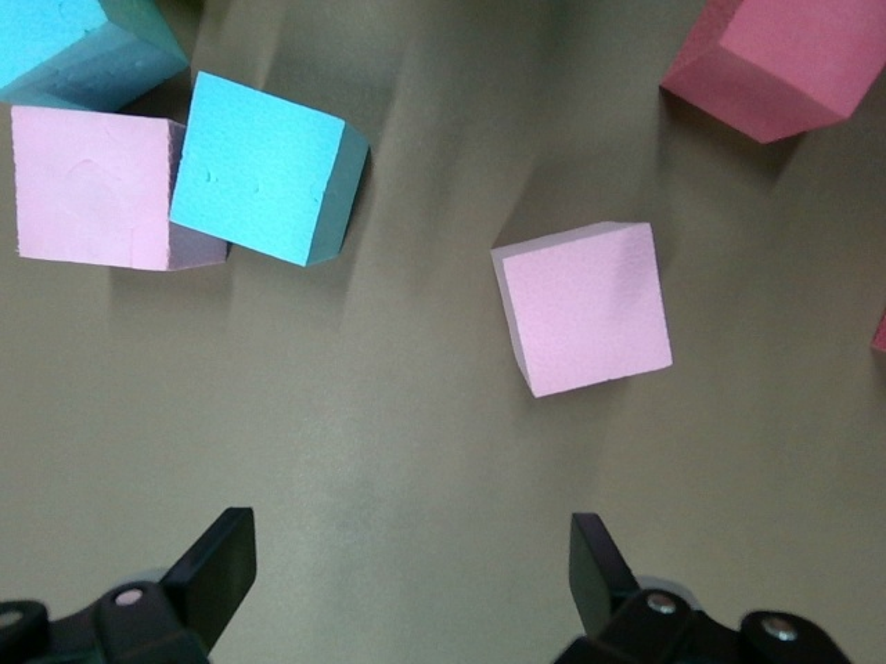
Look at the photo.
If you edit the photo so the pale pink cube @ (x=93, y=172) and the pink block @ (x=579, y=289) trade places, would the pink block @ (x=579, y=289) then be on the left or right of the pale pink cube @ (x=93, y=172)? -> left
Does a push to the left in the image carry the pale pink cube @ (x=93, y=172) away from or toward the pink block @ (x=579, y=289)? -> away from
